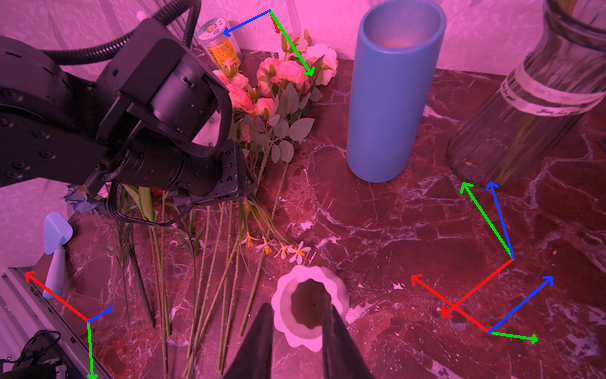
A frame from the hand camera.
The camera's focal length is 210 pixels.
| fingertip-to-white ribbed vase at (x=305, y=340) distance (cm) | 7 |
